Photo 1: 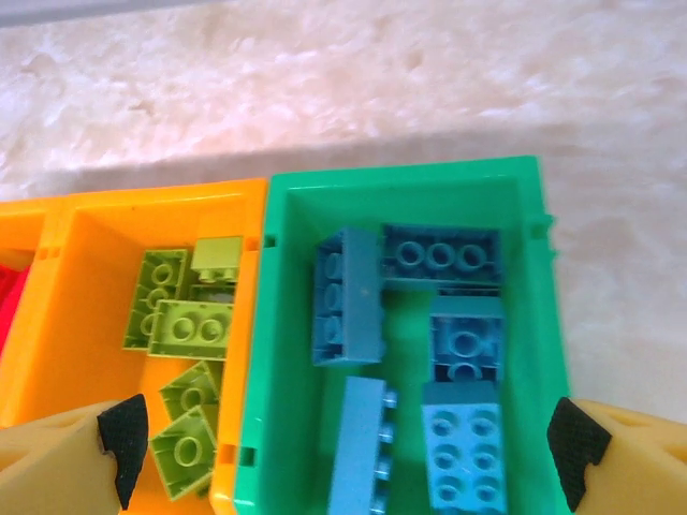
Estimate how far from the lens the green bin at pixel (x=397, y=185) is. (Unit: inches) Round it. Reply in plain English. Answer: Maybe 7 in.
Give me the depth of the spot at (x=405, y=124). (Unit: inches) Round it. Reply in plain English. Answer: The depth is 11 in.
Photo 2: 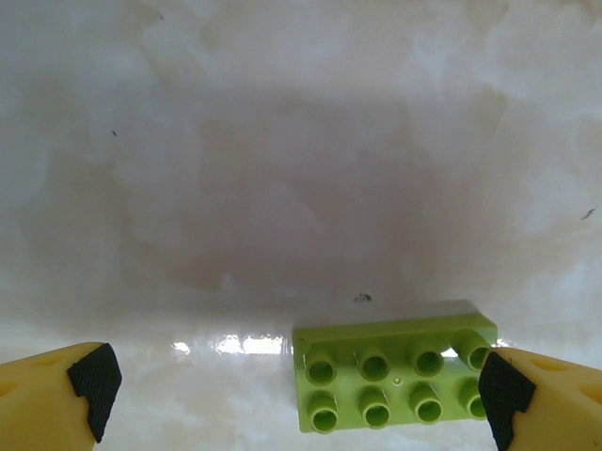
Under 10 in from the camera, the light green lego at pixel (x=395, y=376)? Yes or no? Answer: yes
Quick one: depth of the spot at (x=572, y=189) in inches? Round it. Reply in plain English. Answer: I'd estimate 5 in.
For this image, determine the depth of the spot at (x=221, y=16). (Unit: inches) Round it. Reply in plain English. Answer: Its depth is about 4 in.
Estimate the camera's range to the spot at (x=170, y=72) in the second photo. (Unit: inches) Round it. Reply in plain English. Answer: Approximately 4 in.
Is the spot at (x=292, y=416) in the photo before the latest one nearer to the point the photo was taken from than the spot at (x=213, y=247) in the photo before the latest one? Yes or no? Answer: yes
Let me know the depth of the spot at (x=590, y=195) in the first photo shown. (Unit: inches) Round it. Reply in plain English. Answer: Close to 10 in.
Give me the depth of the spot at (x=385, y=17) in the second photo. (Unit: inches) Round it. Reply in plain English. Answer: It's roughly 4 in from the lens.
